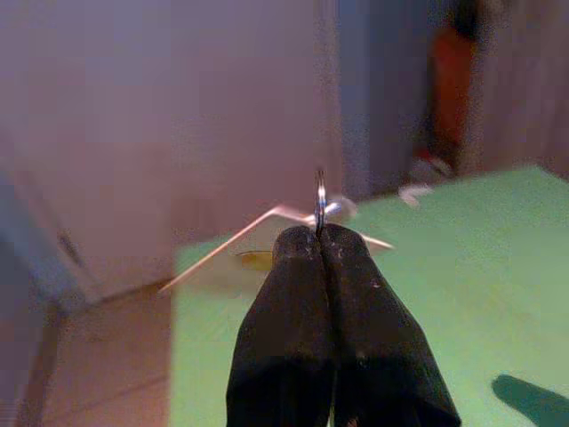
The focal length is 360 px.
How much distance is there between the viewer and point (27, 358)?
886 millimetres

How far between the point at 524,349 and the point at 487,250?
144mm

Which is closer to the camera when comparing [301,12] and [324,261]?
[324,261]

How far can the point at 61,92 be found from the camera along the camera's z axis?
84.1 cm

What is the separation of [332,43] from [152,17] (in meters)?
0.471

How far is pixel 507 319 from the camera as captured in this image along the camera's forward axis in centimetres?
36.7

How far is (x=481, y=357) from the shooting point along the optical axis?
0.338m

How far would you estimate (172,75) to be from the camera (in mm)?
895

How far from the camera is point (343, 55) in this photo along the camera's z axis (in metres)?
1.024

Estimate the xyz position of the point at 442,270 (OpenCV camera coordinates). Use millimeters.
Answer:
(187, 67, 436)

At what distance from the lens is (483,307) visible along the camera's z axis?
384 mm

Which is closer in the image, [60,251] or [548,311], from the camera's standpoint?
[548,311]

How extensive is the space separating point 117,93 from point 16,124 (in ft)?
0.791

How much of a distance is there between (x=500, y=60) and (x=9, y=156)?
1169mm

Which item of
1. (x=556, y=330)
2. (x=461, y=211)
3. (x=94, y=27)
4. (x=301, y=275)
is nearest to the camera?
(x=301, y=275)

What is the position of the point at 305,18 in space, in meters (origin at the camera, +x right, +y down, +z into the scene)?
(0.044, -0.520, 0.938)

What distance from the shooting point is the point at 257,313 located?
66 mm
